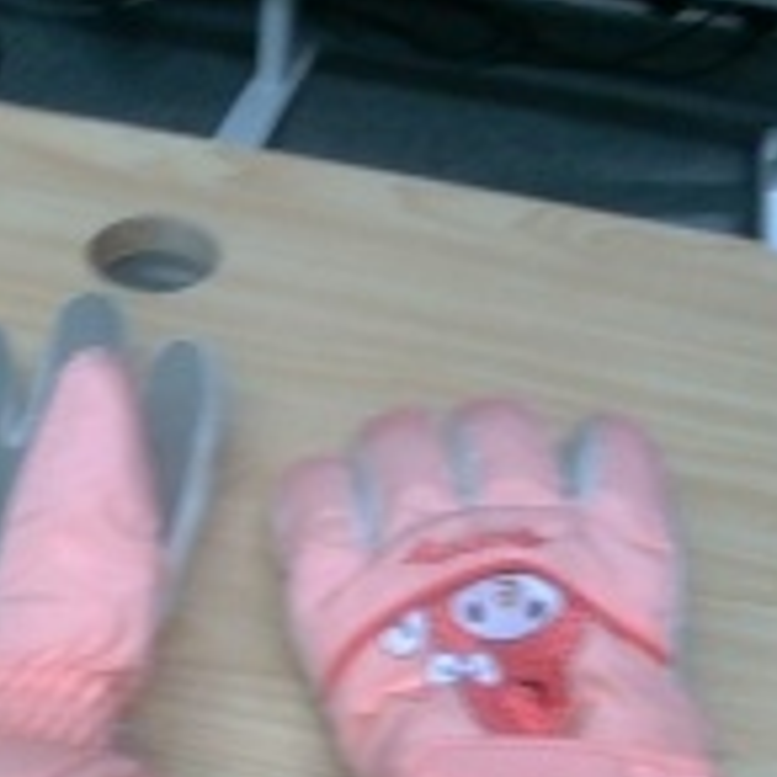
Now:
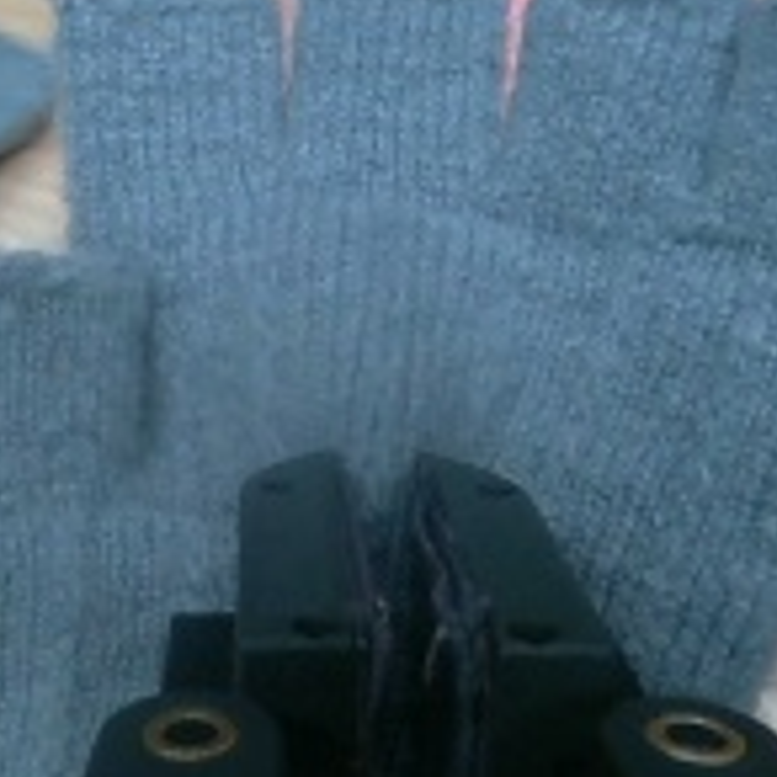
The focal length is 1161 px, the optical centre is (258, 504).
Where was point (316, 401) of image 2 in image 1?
out of view
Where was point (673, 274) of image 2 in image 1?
out of view
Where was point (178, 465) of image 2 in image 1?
out of view
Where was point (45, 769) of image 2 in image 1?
out of view
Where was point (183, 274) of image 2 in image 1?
out of view
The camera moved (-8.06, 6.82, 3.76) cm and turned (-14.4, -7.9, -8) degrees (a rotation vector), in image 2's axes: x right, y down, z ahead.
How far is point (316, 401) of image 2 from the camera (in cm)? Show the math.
Same point in image 1: out of view, so can't triangulate
Depth by eye ≈ 10.8 cm
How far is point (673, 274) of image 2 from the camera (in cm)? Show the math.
Same point in image 1: out of view, so can't triangulate
Depth by eye ≈ 10.2 cm
